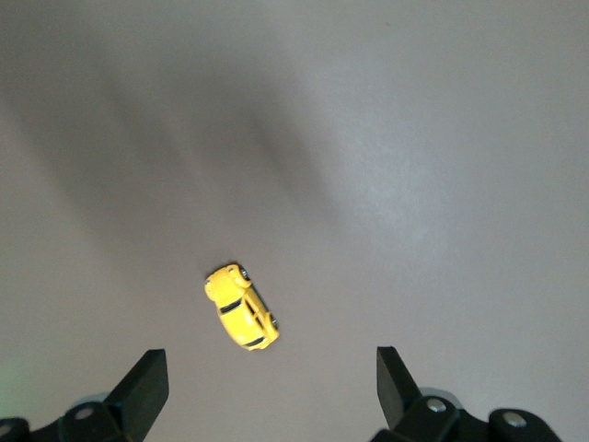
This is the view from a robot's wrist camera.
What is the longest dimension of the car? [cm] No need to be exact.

10 cm.

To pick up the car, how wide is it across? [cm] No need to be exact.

5 cm.

